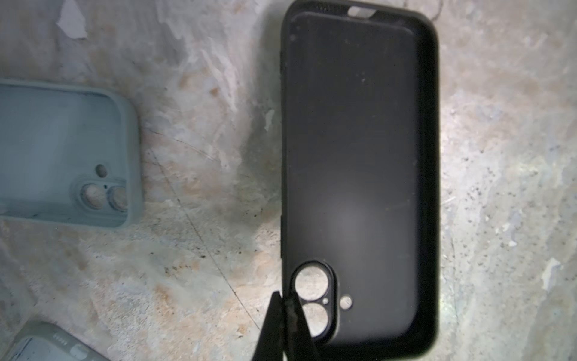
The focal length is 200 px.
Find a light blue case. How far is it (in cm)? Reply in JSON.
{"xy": [71, 154], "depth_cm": 12.1}
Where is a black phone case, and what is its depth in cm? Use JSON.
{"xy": [359, 68], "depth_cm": 9.9}
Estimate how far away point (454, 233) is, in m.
0.128
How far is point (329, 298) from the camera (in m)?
0.100
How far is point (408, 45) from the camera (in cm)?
10.1
